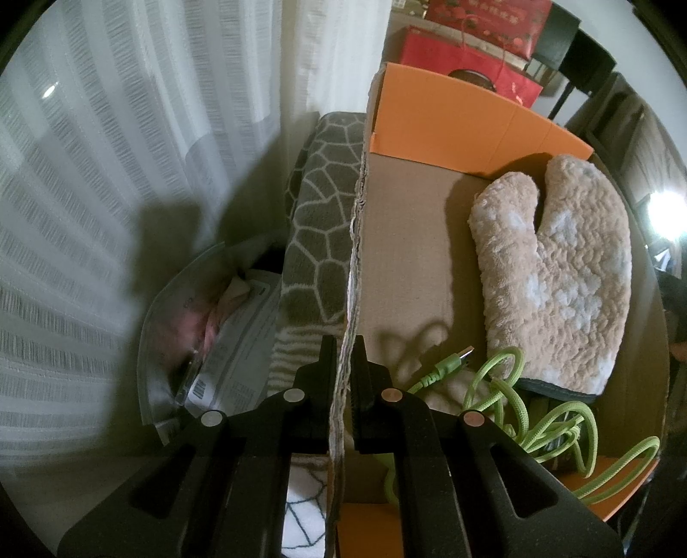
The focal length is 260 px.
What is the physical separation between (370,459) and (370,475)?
0.038 ft

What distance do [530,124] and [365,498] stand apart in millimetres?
314

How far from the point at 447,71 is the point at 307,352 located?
0.581 metres

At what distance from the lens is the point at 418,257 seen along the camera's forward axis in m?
0.185

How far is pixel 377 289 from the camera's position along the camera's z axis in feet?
0.565

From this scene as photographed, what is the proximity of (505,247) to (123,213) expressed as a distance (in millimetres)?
338

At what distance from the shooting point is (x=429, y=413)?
0.068m

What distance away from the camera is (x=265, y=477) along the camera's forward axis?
0.153 ft

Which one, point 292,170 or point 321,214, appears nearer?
point 321,214

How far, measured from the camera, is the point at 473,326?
0.548 ft

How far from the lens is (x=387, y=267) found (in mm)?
179

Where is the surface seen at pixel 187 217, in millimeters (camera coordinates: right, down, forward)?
(-186, -73, 274)

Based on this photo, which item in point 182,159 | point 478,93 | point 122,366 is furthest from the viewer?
point 122,366

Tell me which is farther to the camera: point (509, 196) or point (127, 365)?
point (127, 365)

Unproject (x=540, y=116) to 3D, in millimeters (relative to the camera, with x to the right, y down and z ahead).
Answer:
(178, -145, 151)

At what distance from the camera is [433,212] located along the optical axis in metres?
0.204

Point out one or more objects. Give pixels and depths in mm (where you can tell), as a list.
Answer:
- orange box (472, 115): 171 mm
- crinkled clear plastic bag (206, 343)
- braided lime-green cable (515, 412)
- fluffy beige oven mitt (554, 274): 159 mm

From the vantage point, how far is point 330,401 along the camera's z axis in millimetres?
77
